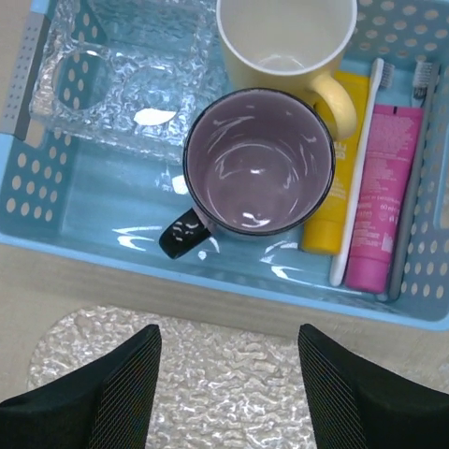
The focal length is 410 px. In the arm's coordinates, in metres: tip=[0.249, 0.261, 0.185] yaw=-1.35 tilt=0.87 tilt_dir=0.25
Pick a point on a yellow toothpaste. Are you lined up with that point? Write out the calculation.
Yellow toothpaste: pixel (321, 242)
Going straight down, the gripper lands at: (237, 306)
Offset right in the picture ≈ 0.062 m
Offset up in the picture ≈ 0.047 m
Picture right, in the arm's axes = (cos(yaw), sin(yaw)) = (cos(-1.35), sin(-1.35)) = (0.219, -0.976)
Picture up, in the arm's axes = (-sin(yaw), cos(yaw)) = (0.976, 0.219)
Move = offset right × picture right + offset up × picture up = 0.062 × (0.219, -0.976) + 0.047 × (0.976, 0.219) = (0.059, -0.050) m
Goal = tip + move = (0.249, 0.261) + (0.059, -0.050) = (0.308, 0.211) m
Length of the move = √(0.059² + (-0.050)²) = 0.077 m
Lined up (within 0.02 m)? 0.077 ≥ 0.02, so no
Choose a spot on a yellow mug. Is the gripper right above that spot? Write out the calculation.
Yellow mug: pixel (285, 36)
Going straight down, the gripper lands at: (237, 306)
Offset right in the picture ≈ 0.032 m
Offset up in the picture ≈ 0.169 m
Picture right, in the arm's axes = (cos(yaw), sin(yaw)) = (cos(-1.35), sin(-1.35)) = (0.219, -0.976)
Picture up, in the arm's axes = (-sin(yaw), cos(yaw)) = (0.976, 0.219)
Move = offset right × picture right + offset up × picture up = 0.032 × (0.219, -0.976) + 0.169 × (0.976, 0.219) = (0.172, 0.006) m
Goal = tip + move = (0.249, 0.261) + (0.172, 0.006) = (0.421, 0.267) m
Length of the move = √(0.172² + 0.006²) = 0.172 m
Lined up (within 0.02 m)? 0.172 ≥ 0.02, so no
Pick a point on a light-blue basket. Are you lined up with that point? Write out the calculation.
Light-blue basket: pixel (84, 195)
Going straight down, the gripper lands at: (237, 306)
Offset right in the picture ≈ -0.122 m
Offset up in the picture ≈ 0.087 m
Picture right, in the arm's axes = (cos(yaw), sin(yaw)) = (cos(-1.35), sin(-1.35)) = (0.219, -0.976)
Picture up, in the arm's axes = (-sin(yaw), cos(yaw)) = (0.976, 0.219)
Move = offset right × picture right + offset up × picture up = -0.122 × (0.219, -0.976) + 0.087 × (0.976, 0.219) = (0.058, 0.138) m
Goal = tip + move = (0.249, 0.261) + (0.058, 0.138) = (0.307, 0.399) m
Length of the move = √(0.058² + 0.138²) = 0.150 m
Lined up (within 0.02 m)? 0.150 ≥ 0.02, so no
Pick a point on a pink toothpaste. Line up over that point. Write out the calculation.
Pink toothpaste: pixel (396, 121)
Going straight down, the gripper lands at: (237, 306)
Offset right in the picture ≈ 0.126 m
Offset up in the picture ≈ 0.144 m
Picture right, in the arm's axes = (cos(yaw), sin(yaw)) = (cos(-1.35), sin(-1.35)) = (0.219, -0.976)
Picture up, in the arm's axes = (-sin(yaw), cos(yaw)) = (0.976, 0.219)
Move = offset right × picture right + offset up × picture up = 0.126 × (0.219, -0.976) + 0.144 × (0.976, 0.219) = (0.168, -0.091) m
Goal = tip + move = (0.249, 0.261) + (0.168, -0.091) = (0.417, 0.170) m
Length of the move = √(0.168² + (-0.091)²) = 0.191 m
Lined up before the move (within 0.02 m)? 0.191 ≥ 0.02, so no
